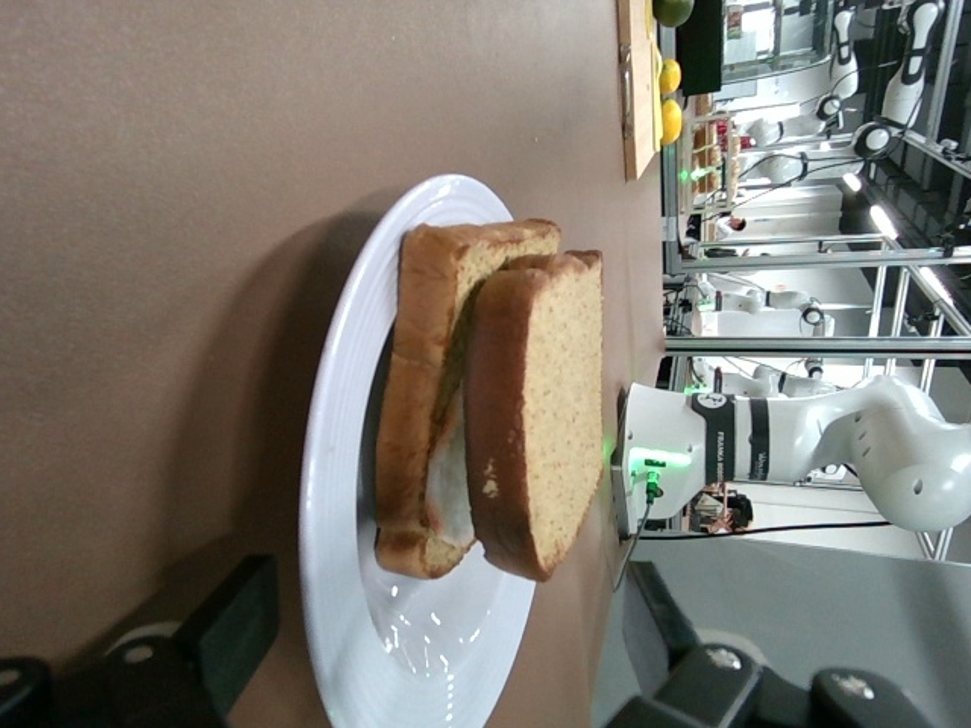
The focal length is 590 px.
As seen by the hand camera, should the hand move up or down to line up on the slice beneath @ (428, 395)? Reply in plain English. To face the slice beneath @ (428, 395) head-on, the arm should shift in its camera frame up.
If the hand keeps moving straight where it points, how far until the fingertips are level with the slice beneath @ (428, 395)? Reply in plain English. The gripper's remaining advance to be level with the slice beneath @ (428, 395) is 27 mm.
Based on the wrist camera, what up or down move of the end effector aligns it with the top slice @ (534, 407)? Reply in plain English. On the wrist cam picture, the top slice @ (534, 407) is away from where the fingers aim, vertically, by 49 mm up.
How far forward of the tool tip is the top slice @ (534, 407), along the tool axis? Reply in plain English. To be level with the top slice @ (534, 407), the gripper must still advance 21 mm.
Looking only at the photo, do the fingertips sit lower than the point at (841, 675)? No.
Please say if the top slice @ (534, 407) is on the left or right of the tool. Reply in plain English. Relative to the gripper, the top slice @ (534, 407) is on the right.
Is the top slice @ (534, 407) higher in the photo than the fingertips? Yes.
